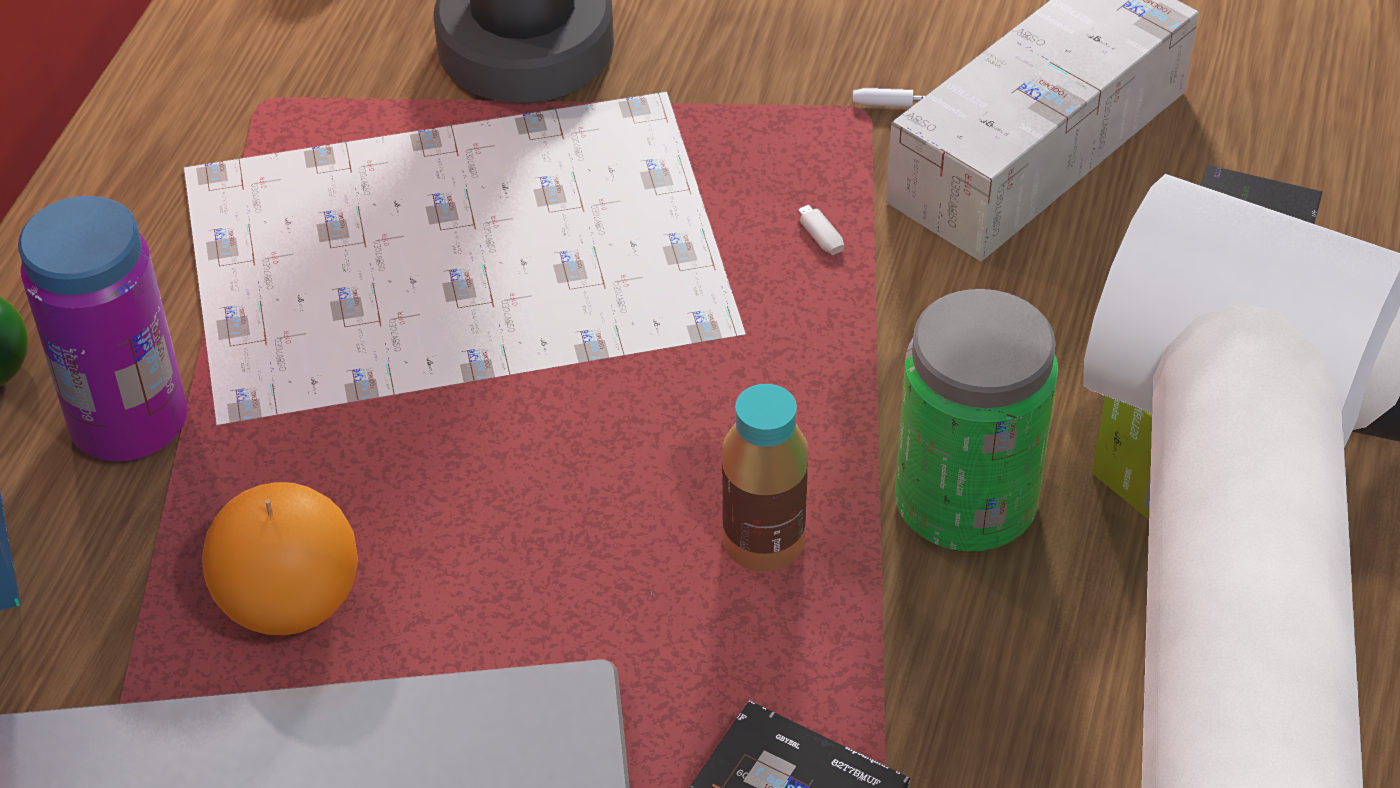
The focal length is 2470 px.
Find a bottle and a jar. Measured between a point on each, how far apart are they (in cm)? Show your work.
Bottle: pixel (764, 481), depth: about 122.3 cm
Jar: pixel (102, 327), depth: about 124.7 cm
Offset across the image: about 34.3 cm
Depth offset = 124.7 - 122.3 = 2.4 cm
Total distance = sqrt(offset across the image^2 + depth offset^2) = sqrt(34.3^2 + 2.4^2) = 34.4 cm
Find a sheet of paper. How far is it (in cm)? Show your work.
Pixel: (452, 256)
Opposite edges: (200, 296), (705, 212)
Apparent size = sqrt((705 - 200)^2 + (296 - 212)^2) = 512 px
Physical size: about 29.7 cm
Depth = focal length * physical size / apparent size = 2470 * 29.7 / 512 = 143.3 cm
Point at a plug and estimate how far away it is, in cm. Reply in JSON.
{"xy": [821, 230], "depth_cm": 143.2}
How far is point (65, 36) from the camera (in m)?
1.837
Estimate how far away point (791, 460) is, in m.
1.223
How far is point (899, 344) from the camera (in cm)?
138.6
